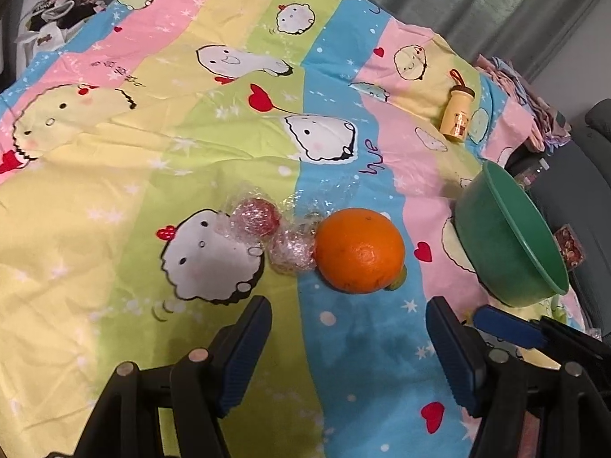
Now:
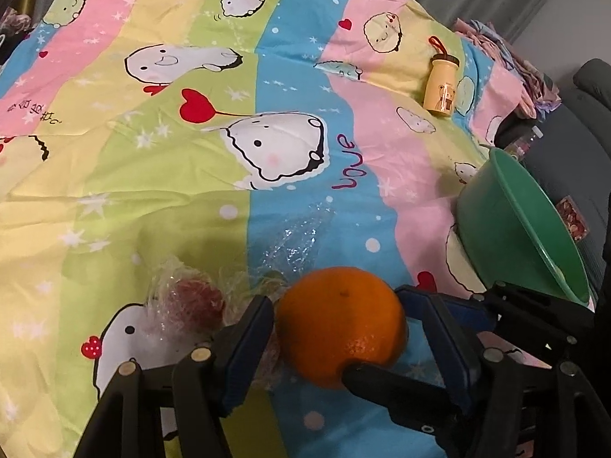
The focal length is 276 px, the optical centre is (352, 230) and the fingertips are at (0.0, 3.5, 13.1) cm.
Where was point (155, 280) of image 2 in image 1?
[226, 200]
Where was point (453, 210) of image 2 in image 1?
[451, 206]
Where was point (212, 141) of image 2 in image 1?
[274, 123]
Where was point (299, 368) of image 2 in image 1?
[323, 271]
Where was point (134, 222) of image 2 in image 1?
[211, 163]
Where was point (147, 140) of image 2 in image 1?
[224, 114]
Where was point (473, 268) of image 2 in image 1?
[464, 251]
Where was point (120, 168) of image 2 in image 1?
[203, 126]
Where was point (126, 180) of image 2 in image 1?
[209, 134]
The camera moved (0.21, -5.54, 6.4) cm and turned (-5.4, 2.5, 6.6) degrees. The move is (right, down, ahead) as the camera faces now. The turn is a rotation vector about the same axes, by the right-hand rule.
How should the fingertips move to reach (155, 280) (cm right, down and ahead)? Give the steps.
In image 1: (226, 200)
Lens distortion: too large to triangulate
Estimated depth ≈ 12.0 cm
Right of the camera ≈ -10.7 cm
Down from the camera ≈ 2.7 cm
From the fingertips = (right, down, depth) − fingertips = (-10.7, 2.7, 12.0) − (0.0, 3.5, 13.1) = (-10.7, -0.8, -1.1) cm
Is that point where the fingertips would close? no
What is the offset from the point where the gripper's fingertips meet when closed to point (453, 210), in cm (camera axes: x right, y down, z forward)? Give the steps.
In image 1: (451, 206)
Lens distortion: small
Corrected for the turn = (451, 206) rotated by (5.4, -2.5, -6.6) degrees = (434, 169)
Disparity in y = 169 − 210 = -41 px
Pixels from centre = 169 − 230 = -61 px
Depth = (focal length × move down − pixels from centre × move ahead) / disparity = (276 × (-5.54) − (-61) × 6.4) / (-41) = (-1529.04 − (-390.4)) / (-41) = -1138.64 / (-41) = 27.8 cm
Right of the camera ≈ 10.7 cm
Down from the camera ≈ -2.1 cm
From the fingertips = (right, down, depth) − fingertips = (10.7, -2.1, 27.8) − (0.0, 3.5, 13.1) = (10.7, -5.6, 14.7) cm
Is that point where the fingertips would close? no
